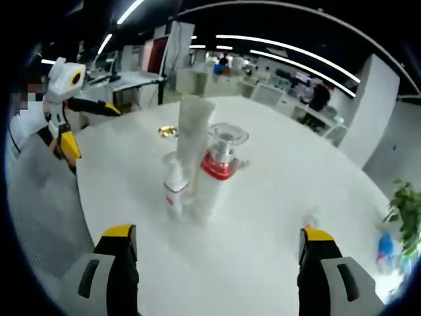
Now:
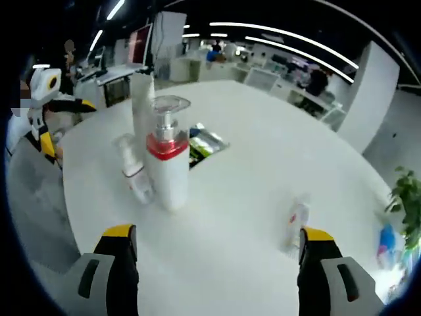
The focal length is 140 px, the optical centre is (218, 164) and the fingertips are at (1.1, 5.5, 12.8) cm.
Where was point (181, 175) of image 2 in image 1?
[226, 193]
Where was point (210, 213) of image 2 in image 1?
[237, 225]
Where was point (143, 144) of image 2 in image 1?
[196, 164]
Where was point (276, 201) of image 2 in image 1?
[291, 213]
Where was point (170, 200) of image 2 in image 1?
[209, 214]
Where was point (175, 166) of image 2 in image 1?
[226, 186]
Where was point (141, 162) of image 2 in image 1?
[187, 179]
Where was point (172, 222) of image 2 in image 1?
[202, 232]
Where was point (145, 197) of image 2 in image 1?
[181, 210]
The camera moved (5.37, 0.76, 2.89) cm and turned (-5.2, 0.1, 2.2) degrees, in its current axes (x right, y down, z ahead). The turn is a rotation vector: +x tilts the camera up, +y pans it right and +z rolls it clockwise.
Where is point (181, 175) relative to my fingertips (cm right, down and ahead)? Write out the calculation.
Match in image 1: (226, 193)
Lens distortion: small
Without the rotation = (226, 193) rotated by (5.2, -0.1, -2.2) degrees = (226, 180)
Shift in x = 226 - 181 = 45 px
Pixels from centre = 226 - 218 = 8 px
Depth = (focal length × move right - pixels from centre × move ahead) / shift = (140 × 5.37 - 8 × 2.89) / 45 = (751.8 - 23.12) / 45 = 728.68 / 45 = 16.2 cm
Right of the camera = (x - centre x) × depth / focal length = (181 - 218) × 16.2 / 140 = -4.3 cm
Down from the camera = (y - centre y) × depth / focal length = (175 - 164) × 16.2 / 140 = 1.3 cm
From the fingertips = (right, down, depth) - fingertips = (-4.3, 1.3, 16.2) - (1.1, 5.5, 12.8) = (-5.4, -4.2, 3.4) cm
If I closed now, would that point be between the fingertips? no
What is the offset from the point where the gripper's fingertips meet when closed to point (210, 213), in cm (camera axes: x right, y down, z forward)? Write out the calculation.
Match in image 1: (237, 225)
Lens distortion: too large to triangulate
Depth by eye ≈ 21.7 cm
Right of the camera ≈ -1.4 cm
Down from the camera ≈ 8.0 cm
From the fingertips = (right, down, depth) - fingertips = (-1.4, 8.0, 21.7) - (1.1, 5.5, 12.8) = (-2.5, 2.5, 8.9) cm
If I closed now, would that point be between the fingertips? no
